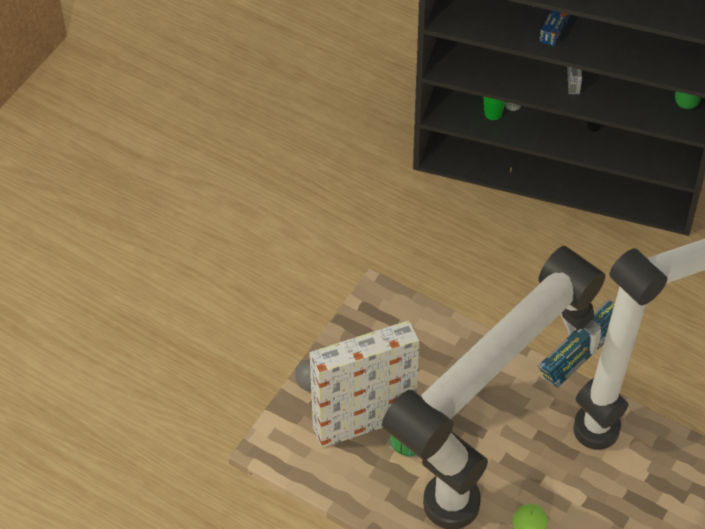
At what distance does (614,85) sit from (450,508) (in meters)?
1.681

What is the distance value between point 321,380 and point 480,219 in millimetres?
1713

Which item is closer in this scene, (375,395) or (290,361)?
(375,395)

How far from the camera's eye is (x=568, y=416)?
383.9 cm

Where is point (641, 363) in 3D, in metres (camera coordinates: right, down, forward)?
(0.749, 0.257, 4.950)

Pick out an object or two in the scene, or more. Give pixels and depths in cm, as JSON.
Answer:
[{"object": "box", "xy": [575, 349], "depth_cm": 374.8}]

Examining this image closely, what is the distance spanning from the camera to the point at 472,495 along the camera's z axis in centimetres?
369.9

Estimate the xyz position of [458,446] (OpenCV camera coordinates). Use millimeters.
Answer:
(193, 331, 3470)

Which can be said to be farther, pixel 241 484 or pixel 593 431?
pixel 241 484

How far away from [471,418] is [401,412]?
59.1cm

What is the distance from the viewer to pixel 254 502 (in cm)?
472.4

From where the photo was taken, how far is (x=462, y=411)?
384.7cm

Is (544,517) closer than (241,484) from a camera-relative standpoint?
Yes

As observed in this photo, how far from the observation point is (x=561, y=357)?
374.8 cm

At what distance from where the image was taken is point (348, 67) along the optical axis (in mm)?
5532

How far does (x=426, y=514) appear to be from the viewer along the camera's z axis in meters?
3.709

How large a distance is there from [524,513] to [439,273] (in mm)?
1538

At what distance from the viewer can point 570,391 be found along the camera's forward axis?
152.44 inches
